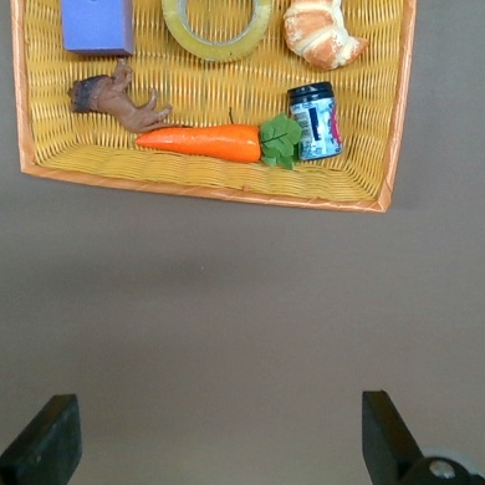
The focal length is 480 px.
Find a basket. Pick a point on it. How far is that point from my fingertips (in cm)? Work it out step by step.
Where the fingertips would meet: pixel (222, 399), depth ~ 16.4 cm
Basket: pixel (65, 144), depth ~ 53.6 cm
Forward = object depth - fingertip depth = 53.6 - 16.4 = 37.2 cm
Right of the fingertips ~ -20.0 cm
Down from the fingertips ~ -14.9 cm
Distance = sqrt(forward**2 + right**2 + down**2) = sqrt(37.2**2 + (-20.0)**2 + (-14.9)**2) = 44.8 cm
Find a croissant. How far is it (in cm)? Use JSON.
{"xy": [316, 35], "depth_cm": 49.4}
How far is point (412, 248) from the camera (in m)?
0.586
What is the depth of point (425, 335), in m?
0.609
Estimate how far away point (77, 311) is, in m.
0.602
